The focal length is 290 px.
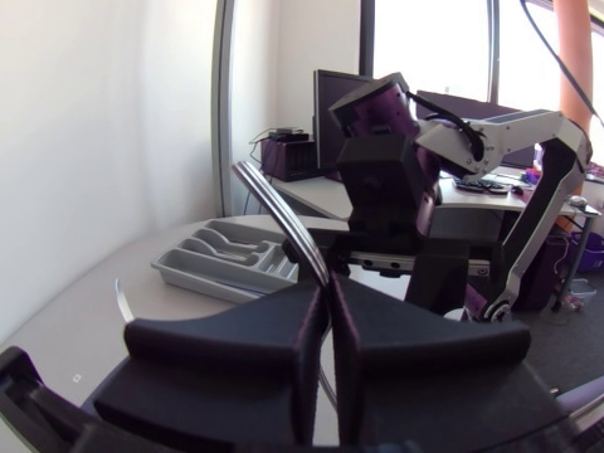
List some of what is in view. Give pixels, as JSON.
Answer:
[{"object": "grey organizer", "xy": [219, 257]}]

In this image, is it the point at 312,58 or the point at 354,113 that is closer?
the point at 354,113

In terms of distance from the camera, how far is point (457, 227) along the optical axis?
2.129m

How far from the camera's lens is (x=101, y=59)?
0.554 meters

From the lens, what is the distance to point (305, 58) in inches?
76.44

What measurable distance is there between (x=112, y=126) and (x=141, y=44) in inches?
11.65

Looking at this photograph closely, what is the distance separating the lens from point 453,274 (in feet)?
0.478

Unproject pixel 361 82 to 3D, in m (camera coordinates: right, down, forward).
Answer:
(0.286, -0.709, 1.256)

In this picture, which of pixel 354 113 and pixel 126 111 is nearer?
pixel 354 113

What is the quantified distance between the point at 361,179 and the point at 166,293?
577 mm

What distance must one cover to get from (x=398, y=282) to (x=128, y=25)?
107.9 cm

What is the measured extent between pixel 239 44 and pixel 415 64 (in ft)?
4.629

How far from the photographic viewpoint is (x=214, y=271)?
648mm

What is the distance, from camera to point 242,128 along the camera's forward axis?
62.70 inches

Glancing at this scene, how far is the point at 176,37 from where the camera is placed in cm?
84.1

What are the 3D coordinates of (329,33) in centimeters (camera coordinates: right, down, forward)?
(18.2, -148.7, 183.4)

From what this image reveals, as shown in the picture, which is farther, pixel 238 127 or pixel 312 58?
pixel 312 58

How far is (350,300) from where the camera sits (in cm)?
7.3
